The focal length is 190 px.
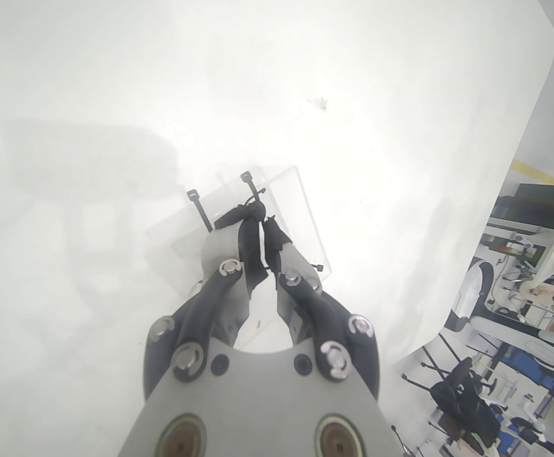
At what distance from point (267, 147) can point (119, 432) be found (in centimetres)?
25.7

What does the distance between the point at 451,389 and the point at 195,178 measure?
341.3 cm

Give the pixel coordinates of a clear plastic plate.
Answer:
[298,204]

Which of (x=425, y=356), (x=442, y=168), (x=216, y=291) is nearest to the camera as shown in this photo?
(x=216, y=291)

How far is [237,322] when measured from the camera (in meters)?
0.092

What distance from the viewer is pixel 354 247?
230mm

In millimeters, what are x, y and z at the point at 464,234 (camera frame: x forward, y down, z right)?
(365, 14, 375)

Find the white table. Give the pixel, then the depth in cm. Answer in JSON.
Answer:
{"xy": [346, 85], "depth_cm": 16.3}

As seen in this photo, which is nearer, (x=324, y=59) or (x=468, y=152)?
(x=324, y=59)

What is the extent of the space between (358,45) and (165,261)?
0.740ft

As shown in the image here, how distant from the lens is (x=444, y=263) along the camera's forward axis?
14.27 inches

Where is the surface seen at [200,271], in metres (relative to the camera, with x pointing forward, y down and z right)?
(0.150, 0.035, -0.052)

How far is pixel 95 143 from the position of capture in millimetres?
103

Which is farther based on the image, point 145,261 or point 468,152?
point 468,152

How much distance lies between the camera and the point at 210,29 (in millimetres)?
111

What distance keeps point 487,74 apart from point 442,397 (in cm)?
331.1

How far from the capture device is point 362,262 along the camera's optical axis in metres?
0.245

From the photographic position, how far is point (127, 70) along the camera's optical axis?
10.0 cm

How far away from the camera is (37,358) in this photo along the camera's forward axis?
117mm
